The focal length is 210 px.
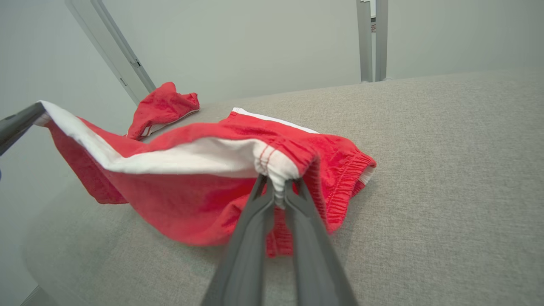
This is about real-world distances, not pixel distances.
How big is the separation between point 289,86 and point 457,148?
63.9 centimetres

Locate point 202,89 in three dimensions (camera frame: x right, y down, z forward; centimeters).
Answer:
(-31.4, -28.6, 94.4)

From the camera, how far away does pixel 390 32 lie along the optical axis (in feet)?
1.91

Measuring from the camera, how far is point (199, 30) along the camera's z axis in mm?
768

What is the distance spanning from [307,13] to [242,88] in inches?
14.53

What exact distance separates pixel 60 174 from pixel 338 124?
0.93 metres

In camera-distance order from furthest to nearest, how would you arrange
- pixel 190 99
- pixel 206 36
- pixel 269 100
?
pixel 206 36
pixel 190 99
pixel 269 100

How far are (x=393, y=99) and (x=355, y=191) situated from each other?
197 mm

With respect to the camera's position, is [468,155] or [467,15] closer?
[468,155]

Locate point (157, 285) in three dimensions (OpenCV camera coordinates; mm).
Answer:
(-119, 138, 212)

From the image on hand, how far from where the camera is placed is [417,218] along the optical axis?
0.579ft

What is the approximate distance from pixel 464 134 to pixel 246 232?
27.8 cm

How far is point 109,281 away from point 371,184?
318 millimetres

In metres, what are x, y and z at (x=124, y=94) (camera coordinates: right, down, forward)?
(-0.660, -0.261, 0.915)

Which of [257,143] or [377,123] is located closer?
[257,143]

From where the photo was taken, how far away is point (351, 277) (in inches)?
6.35

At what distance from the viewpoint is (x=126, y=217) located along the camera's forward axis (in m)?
0.30

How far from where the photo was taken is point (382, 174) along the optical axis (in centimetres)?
21.8

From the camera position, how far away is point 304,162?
90 mm

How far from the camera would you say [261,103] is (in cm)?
46.3

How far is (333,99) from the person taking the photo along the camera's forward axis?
380 millimetres

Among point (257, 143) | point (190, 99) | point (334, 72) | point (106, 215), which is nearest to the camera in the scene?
point (257, 143)
